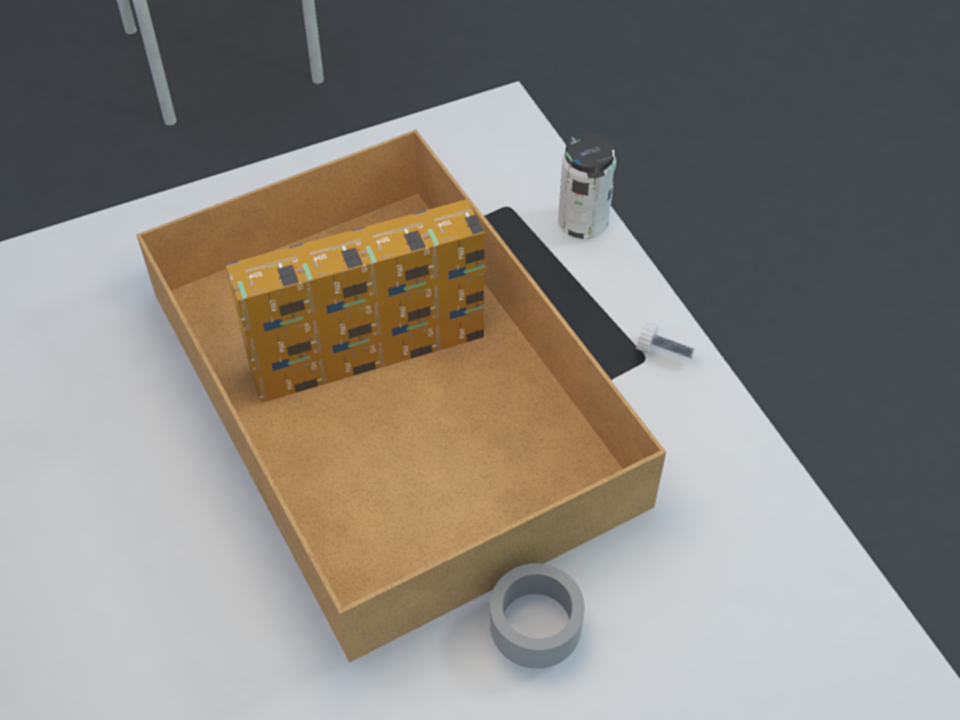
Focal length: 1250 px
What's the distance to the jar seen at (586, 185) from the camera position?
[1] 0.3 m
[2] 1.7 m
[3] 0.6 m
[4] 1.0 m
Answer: 2
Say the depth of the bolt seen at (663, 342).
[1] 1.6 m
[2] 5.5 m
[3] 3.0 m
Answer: 1
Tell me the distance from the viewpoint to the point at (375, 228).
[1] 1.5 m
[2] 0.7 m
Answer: 1
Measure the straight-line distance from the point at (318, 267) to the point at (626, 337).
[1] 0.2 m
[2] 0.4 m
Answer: 2
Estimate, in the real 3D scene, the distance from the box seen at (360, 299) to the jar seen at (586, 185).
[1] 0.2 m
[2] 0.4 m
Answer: 2
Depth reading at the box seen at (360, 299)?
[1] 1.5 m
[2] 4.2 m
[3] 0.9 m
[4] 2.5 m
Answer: 1
